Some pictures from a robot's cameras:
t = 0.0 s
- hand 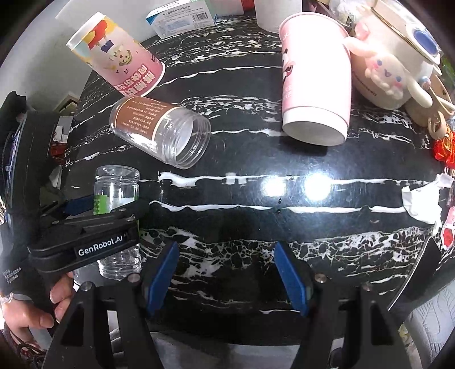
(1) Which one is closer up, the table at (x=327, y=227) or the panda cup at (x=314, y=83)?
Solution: The panda cup
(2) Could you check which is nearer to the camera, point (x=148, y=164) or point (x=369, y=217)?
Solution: Point (x=369, y=217)
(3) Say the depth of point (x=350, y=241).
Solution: ~5.9 inches
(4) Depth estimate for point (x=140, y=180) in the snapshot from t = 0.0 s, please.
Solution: ~8.4 inches
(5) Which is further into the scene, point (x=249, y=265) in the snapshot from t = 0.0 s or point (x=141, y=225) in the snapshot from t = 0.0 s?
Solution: Point (x=141, y=225) in the snapshot from t = 0.0 s
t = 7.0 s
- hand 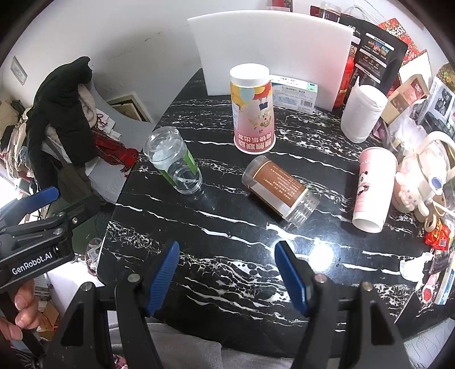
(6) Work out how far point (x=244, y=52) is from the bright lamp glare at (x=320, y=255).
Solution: ~18.0 inches
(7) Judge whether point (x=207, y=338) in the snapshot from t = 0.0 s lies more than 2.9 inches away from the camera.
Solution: Yes
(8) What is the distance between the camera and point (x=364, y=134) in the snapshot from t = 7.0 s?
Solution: ~11.4 inches
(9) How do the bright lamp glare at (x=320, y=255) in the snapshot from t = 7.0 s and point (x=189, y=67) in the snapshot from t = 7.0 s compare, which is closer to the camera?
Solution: The bright lamp glare at (x=320, y=255) in the snapshot from t = 7.0 s
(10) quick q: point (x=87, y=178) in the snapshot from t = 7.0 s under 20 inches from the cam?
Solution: No
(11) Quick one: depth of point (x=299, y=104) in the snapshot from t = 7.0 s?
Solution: ~14.1 inches
